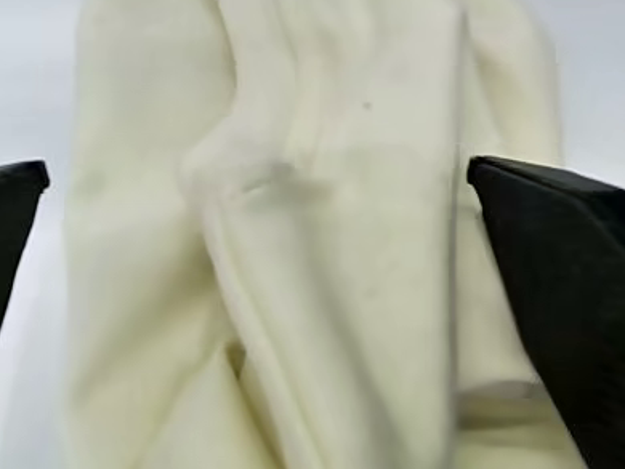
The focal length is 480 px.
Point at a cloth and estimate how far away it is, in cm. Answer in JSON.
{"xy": [265, 261], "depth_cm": 8.2}
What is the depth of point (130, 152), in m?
0.11
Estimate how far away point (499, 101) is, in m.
0.12
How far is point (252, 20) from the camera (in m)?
0.13
